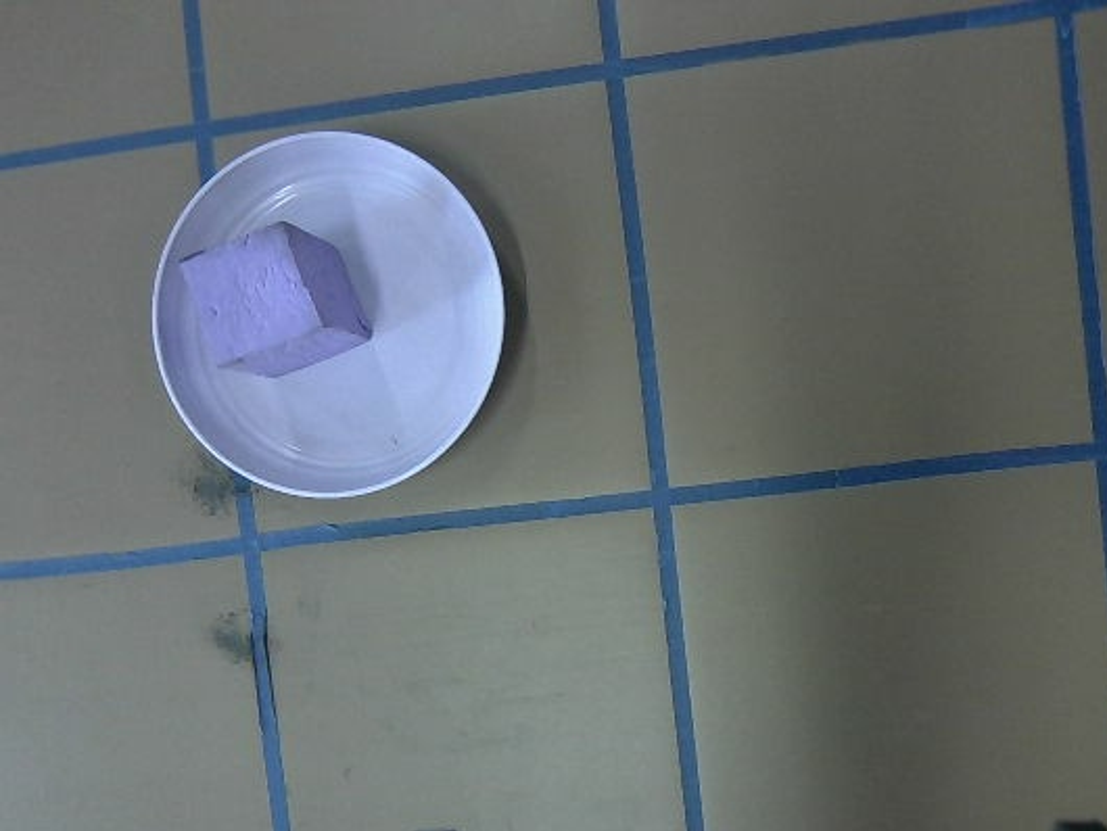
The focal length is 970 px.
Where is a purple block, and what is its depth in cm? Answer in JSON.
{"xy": [276, 301], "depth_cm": 48.9}
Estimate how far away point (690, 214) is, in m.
0.535
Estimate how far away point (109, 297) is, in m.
0.562
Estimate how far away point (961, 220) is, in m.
0.523
